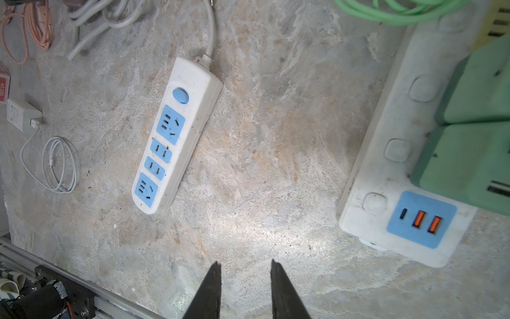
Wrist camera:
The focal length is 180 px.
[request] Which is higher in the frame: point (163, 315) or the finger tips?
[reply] The finger tips are higher in the frame.
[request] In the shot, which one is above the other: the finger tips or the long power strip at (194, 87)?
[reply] In the shot, the long power strip at (194, 87) is above the finger tips.
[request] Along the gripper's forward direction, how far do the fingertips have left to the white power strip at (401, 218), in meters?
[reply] 0.05 m.
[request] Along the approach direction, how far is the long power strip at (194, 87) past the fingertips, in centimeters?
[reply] Around 15 cm to go.
